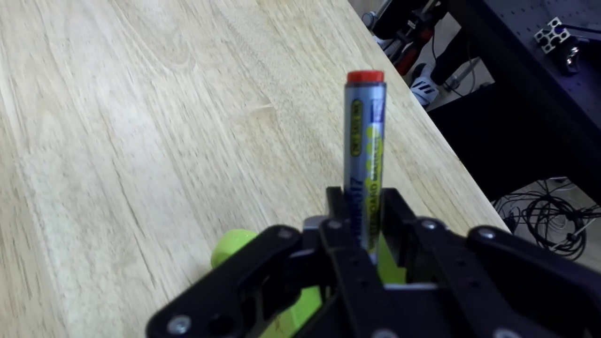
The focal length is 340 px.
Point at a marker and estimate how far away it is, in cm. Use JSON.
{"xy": [364, 145], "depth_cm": 15.1}
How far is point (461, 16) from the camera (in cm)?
45.1
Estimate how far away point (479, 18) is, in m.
0.433
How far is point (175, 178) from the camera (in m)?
0.268
